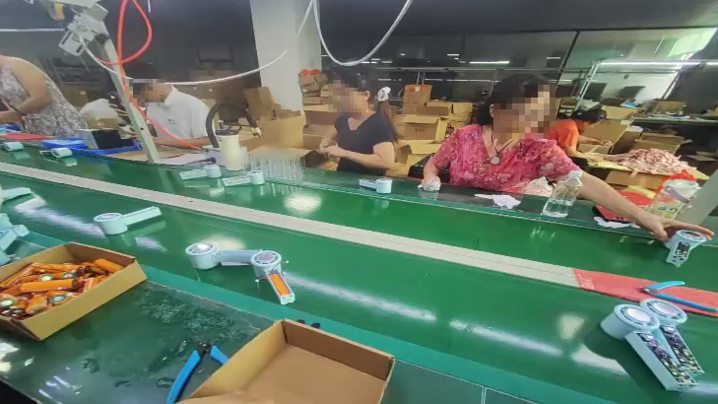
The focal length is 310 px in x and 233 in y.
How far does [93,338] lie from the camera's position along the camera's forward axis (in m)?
0.459

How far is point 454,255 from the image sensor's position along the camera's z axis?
715 millimetres

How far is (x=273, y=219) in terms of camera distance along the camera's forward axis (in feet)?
2.846

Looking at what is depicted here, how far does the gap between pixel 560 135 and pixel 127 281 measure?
132.33 inches

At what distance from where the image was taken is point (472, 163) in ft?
3.948

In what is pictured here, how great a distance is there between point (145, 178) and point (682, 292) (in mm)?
2057

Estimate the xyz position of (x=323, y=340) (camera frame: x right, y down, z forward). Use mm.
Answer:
(-50, 257, 402)

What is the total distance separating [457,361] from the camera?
425 mm

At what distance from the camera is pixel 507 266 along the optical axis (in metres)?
0.694

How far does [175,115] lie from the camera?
1.771m

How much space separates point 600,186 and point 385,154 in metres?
0.797

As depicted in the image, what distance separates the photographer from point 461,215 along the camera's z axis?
1322 millimetres

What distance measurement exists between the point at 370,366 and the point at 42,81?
292.6 centimetres

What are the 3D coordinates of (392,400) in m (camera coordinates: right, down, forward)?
(0.043, 0.338, 0.357)

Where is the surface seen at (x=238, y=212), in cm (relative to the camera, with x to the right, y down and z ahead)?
(-34.8, 4.4, 89.6)

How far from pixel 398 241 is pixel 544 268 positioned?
0.339m

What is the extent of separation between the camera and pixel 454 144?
1248 millimetres
